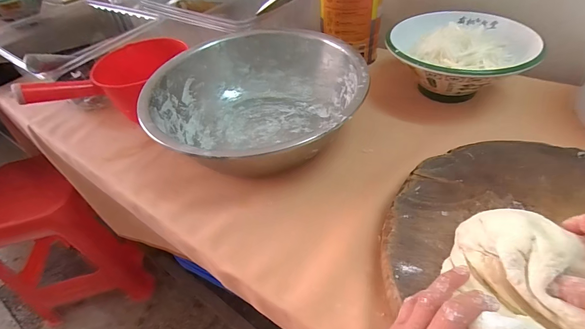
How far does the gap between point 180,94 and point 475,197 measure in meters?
0.49

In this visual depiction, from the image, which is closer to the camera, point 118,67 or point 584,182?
point 584,182

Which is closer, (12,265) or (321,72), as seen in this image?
(321,72)

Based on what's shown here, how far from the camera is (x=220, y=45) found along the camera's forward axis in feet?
1.88

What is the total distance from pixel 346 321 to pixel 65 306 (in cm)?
115.2

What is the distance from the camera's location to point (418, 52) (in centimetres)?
51.8

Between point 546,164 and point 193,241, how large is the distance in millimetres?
463

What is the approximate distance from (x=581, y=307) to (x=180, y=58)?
588 millimetres

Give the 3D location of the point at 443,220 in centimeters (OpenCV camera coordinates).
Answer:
(16.8, 6.3, 34.1)

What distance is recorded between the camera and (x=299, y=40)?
1.852 feet

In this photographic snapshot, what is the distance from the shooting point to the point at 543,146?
0.40 meters

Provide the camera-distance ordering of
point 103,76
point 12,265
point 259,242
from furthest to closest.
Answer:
point 12,265 → point 103,76 → point 259,242

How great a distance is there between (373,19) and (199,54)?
34.4cm

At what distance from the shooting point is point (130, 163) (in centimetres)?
51.2

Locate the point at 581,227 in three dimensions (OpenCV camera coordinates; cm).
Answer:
(23.2, 5.1, 24.6)

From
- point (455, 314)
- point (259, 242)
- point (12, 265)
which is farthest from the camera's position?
point (12, 265)

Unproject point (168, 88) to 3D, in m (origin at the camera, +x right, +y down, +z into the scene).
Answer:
(-0.212, -0.131, 0.525)

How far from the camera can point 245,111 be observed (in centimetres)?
58.8

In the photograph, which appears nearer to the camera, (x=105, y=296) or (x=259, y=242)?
(x=259, y=242)

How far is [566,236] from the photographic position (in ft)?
0.79

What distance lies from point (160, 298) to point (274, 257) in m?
0.93

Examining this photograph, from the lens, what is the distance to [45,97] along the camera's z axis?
515mm

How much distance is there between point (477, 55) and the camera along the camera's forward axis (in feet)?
1.58
